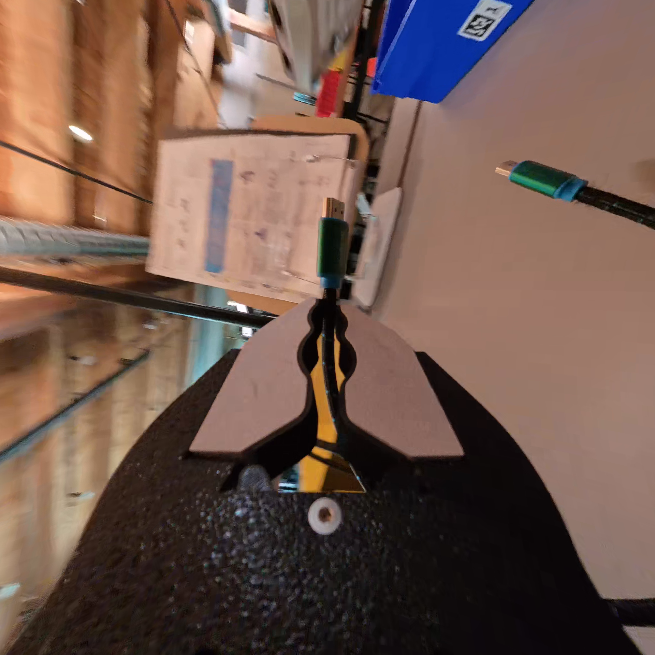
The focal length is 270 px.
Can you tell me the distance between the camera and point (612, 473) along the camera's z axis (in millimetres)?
139

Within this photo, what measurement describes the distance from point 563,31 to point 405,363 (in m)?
0.315

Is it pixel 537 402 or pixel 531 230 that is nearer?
pixel 537 402

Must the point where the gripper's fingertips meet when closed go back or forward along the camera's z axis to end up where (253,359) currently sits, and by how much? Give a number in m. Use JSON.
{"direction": "back", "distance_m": 0.053}

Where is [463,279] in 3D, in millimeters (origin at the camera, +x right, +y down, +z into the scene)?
(139, -49, 282)

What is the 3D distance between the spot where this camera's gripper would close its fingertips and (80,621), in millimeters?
122

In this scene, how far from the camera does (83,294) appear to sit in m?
0.826

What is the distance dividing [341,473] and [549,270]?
33.5 cm

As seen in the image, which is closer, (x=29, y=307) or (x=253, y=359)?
(x=253, y=359)

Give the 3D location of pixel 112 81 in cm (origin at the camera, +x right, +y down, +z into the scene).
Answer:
(-264.8, -303.1, 338.8)

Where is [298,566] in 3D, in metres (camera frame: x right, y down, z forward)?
(-0.005, 0.038, 0.043)

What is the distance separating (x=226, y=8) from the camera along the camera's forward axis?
452.1 cm

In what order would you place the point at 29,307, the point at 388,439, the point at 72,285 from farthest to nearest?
the point at 29,307, the point at 72,285, the point at 388,439

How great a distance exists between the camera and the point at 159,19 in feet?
13.743

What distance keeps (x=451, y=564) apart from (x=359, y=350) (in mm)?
59

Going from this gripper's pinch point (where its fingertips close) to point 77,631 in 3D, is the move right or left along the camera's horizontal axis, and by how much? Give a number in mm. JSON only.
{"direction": "left", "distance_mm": 34}

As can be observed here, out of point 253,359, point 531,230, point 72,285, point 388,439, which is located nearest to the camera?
point 388,439

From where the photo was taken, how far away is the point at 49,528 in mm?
3453

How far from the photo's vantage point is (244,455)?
0.063m

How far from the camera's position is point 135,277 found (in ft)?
12.495

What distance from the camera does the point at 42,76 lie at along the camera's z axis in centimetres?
237.1

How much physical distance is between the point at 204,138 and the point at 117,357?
495.4 centimetres

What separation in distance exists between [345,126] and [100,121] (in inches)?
185.67

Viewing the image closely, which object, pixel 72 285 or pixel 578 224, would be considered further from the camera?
pixel 72 285

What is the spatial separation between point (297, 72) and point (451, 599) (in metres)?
0.177

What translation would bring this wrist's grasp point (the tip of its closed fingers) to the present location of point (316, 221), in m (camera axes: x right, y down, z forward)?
(-0.019, -0.171, 0.327)

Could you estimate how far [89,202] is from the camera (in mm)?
3507
